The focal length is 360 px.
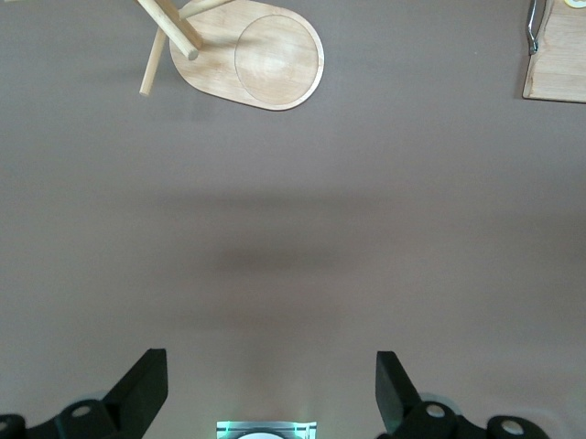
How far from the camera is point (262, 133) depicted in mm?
541

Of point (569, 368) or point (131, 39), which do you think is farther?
point (569, 368)

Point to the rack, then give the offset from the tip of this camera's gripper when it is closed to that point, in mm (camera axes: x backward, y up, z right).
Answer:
[265,58], offset (-342, 298, -33)

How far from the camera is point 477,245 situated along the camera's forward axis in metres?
0.607

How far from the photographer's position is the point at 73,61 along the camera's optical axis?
50.1 centimetres

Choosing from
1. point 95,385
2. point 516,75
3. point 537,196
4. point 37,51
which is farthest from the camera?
point 95,385

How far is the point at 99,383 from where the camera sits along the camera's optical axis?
2.135 ft

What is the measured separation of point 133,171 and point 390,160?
402mm

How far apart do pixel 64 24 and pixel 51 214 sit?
0.280 m

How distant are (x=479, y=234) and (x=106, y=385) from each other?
2.372ft

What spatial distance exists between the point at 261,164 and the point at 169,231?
0.611ft

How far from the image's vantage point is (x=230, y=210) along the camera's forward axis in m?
0.571

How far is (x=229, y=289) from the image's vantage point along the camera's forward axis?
1.999 feet

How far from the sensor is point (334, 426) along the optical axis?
2.302 ft

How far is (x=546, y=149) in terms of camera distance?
56.6cm

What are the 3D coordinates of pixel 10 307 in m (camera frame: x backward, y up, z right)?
(-0.600, -0.144, -0.487)

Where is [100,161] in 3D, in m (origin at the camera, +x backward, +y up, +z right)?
(-0.540, 0.095, -0.300)

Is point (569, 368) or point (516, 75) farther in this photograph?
point (569, 368)
